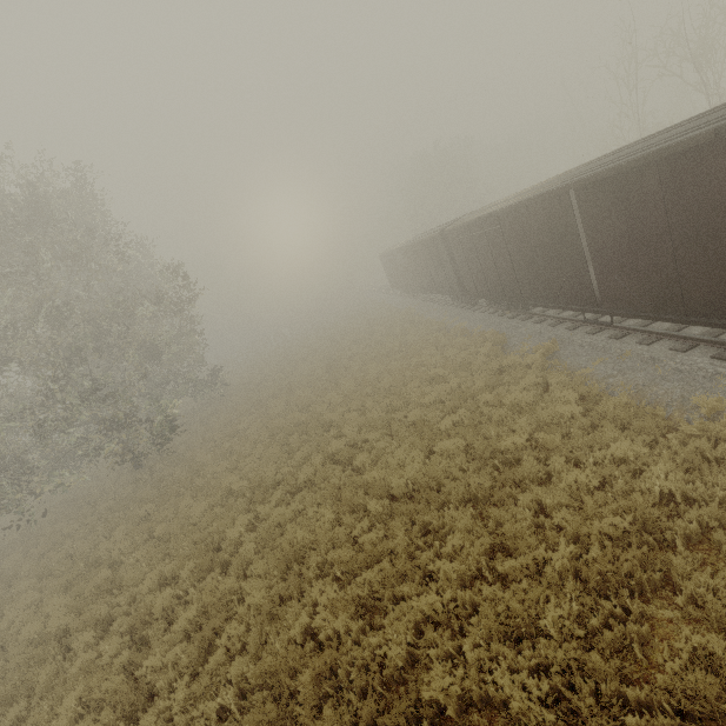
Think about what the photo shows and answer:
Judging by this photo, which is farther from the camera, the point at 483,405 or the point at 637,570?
the point at 483,405

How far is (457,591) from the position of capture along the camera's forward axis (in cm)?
641

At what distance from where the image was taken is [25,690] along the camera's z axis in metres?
8.19

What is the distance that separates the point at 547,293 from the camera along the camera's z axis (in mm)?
12900

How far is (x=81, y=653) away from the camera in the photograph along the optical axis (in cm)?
828

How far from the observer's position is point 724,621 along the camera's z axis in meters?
4.68

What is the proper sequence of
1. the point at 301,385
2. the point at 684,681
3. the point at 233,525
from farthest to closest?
1. the point at 301,385
2. the point at 233,525
3. the point at 684,681

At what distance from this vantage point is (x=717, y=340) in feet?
29.2

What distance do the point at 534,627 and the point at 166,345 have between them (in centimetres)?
1984

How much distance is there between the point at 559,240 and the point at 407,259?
57.0ft

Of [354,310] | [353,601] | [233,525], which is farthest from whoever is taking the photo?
[354,310]

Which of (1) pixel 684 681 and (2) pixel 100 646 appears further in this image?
(2) pixel 100 646

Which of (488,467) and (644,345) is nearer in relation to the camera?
(488,467)

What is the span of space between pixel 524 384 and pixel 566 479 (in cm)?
466

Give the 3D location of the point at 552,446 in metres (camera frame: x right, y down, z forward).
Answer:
(4.15, 1.84, 8.29)

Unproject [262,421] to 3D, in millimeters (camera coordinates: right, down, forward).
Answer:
(-4983, 2933, 18624)

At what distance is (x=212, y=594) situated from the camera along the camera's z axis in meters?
8.48

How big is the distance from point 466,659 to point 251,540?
21.6ft

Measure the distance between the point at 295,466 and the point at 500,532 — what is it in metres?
8.34

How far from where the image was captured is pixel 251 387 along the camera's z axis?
29.6 meters

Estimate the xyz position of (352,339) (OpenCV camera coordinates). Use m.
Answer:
(-0.87, -1.89, 30.35)
